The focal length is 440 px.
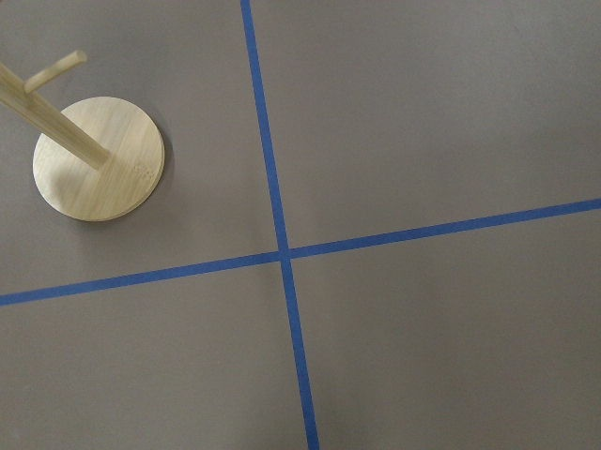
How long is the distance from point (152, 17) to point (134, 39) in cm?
3.1

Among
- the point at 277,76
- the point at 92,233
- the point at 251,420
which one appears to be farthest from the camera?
the point at 277,76

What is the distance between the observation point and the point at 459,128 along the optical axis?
1.455ft

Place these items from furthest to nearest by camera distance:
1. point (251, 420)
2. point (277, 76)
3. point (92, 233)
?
point (277, 76)
point (92, 233)
point (251, 420)

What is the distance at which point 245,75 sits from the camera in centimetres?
45.0

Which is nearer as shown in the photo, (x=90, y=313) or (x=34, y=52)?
(x=90, y=313)

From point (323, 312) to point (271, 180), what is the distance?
5.42 inches

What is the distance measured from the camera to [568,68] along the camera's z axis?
45.7cm

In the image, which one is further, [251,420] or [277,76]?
[277,76]

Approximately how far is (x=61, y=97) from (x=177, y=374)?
0.300m

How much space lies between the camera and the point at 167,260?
416 mm

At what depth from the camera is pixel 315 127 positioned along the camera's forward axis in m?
0.442

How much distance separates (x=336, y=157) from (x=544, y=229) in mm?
215

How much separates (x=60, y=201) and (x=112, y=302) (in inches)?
4.31

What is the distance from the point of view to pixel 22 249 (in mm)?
416

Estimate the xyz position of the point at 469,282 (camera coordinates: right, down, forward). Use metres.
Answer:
(0.160, 0.053, 0.416)

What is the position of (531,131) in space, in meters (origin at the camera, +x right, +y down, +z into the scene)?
(0.234, -0.098, 0.444)

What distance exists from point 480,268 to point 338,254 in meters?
0.137

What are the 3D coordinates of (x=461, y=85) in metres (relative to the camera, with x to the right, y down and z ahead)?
(0.166, -0.147, 0.452)

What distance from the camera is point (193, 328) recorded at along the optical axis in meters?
0.406

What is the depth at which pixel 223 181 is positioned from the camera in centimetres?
43.0

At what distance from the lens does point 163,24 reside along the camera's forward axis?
0.459 m

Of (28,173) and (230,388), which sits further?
(28,173)
